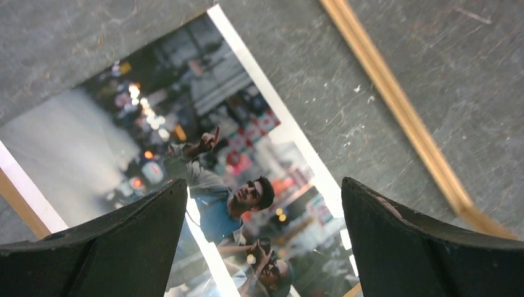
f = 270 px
[request] distance from camera to the tan strip located at (441, 165)? In cm, please. Answer in a sentence.
[reply] Seen from the camera, the tan strip located at (441, 165) lies at a depth of 38.4 cm.
[request] Relative to the gripper, is the tan strip located at (441, 165) on the left? Return a boolean.
[reply] false
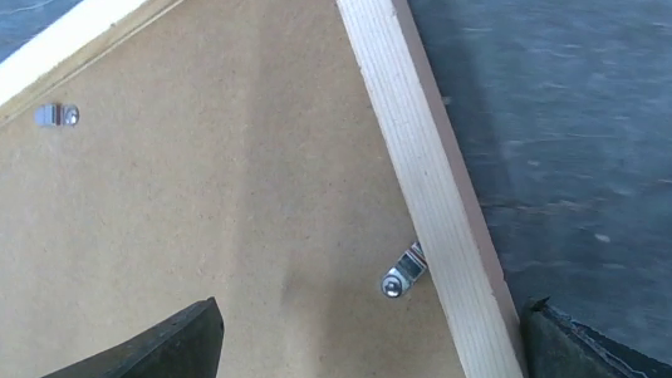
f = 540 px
[request] distance from camera to the small metal clip located at (57, 116)? In cm, please. Answer in a sentence.
[reply] Seen from the camera, the small metal clip located at (57, 116) lies at a depth of 22.2 cm.
[request] Relative to the gripper, is the small metal clip located at (57, 116) on the left? Return a boolean.
[reply] true
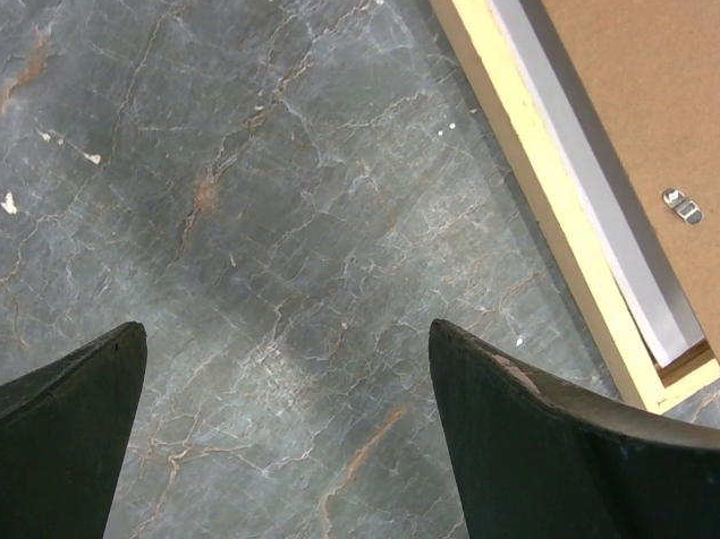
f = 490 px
[request] distance from camera to the light wooden frame rail? In cm, please. Answer in a sentence.
[reply] Seen from the camera, the light wooden frame rail lies at a depth of 28.2 cm.
[request] Relative to the gripper, is the small metal clip on the left? Return a boolean.
[reply] false
